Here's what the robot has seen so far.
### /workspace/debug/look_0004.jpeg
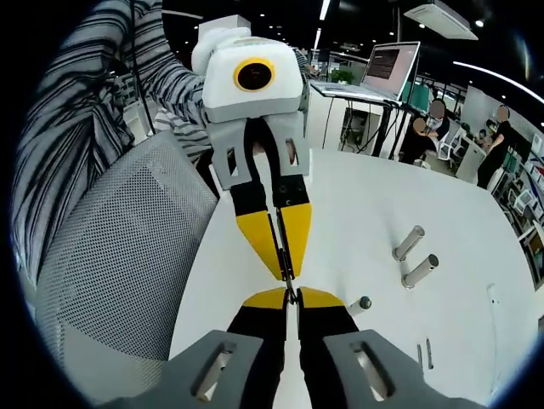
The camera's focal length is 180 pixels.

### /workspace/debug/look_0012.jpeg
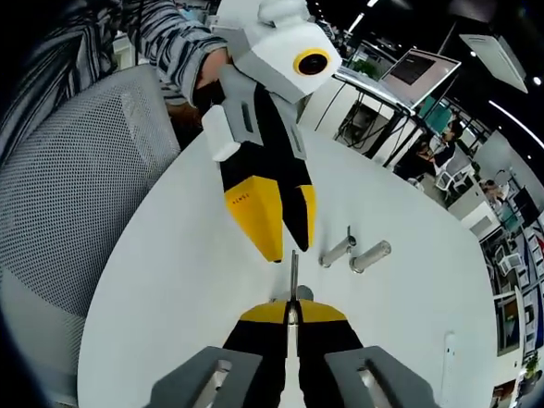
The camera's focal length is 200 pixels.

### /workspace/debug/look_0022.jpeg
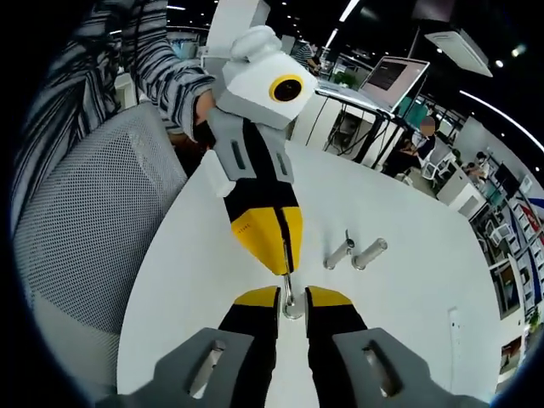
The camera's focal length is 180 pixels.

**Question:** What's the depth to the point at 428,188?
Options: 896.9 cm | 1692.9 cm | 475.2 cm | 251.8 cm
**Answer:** 251.8 cm

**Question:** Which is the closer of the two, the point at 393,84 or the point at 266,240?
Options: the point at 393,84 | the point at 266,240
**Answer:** the point at 266,240

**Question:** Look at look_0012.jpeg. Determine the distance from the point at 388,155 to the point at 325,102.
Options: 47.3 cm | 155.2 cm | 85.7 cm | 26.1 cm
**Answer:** 85.7 cm

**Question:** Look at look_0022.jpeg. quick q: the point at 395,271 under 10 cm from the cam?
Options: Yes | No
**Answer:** No

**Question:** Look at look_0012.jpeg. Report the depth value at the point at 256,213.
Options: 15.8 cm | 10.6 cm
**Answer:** 10.6 cm

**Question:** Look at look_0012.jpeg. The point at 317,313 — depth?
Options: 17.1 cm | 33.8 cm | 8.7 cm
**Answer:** 8.7 cm

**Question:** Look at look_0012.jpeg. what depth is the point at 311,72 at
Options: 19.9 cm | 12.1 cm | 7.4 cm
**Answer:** 12.1 cm

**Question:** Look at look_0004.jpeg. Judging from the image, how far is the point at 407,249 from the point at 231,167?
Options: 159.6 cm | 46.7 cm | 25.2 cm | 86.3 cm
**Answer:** 25.2 cm

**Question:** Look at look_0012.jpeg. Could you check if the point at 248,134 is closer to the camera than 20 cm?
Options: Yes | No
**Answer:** Yes

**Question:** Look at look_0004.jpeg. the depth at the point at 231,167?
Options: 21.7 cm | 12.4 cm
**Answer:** 12.4 cm

